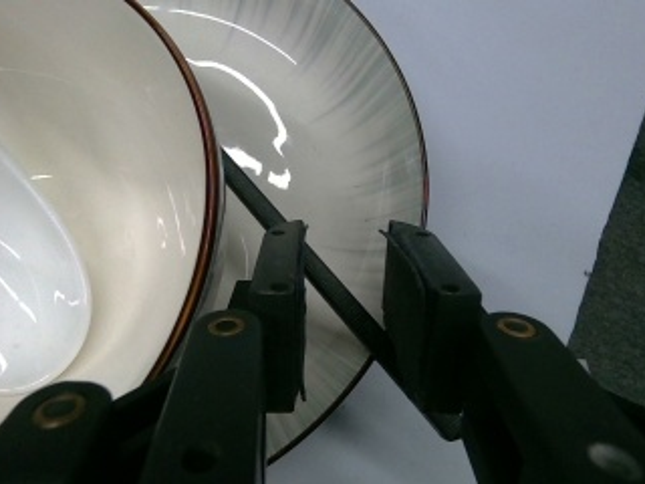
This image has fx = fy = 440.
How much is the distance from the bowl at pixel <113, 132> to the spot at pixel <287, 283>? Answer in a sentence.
It comes to 0.077 metres.
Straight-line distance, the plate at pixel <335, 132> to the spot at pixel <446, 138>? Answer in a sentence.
I'd say 0.046 metres.
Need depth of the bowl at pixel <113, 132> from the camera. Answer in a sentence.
Its depth is about 0.120 metres.
